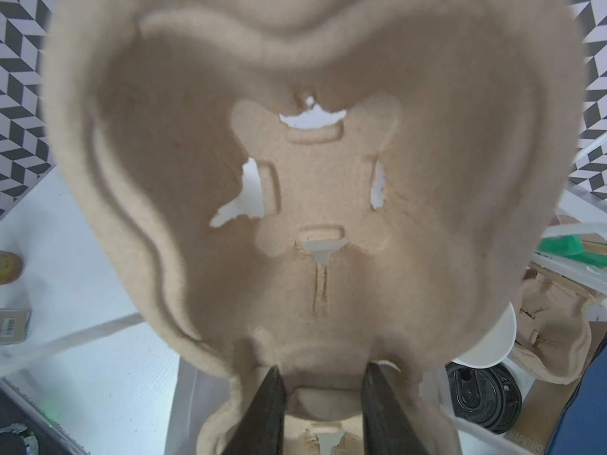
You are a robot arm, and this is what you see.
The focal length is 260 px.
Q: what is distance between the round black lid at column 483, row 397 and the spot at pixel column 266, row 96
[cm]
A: The spot at pixel column 266, row 96 lies at a distance from the round black lid at column 483, row 397 of about 41.0 cm.
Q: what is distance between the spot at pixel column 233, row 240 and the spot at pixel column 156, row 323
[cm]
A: The spot at pixel column 156, row 323 lies at a distance from the spot at pixel column 233, row 240 of about 3.7 cm.
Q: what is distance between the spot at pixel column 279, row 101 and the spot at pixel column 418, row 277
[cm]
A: The spot at pixel column 418, row 277 lies at a distance from the spot at pixel column 279, row 101 of about 7.2 cm.
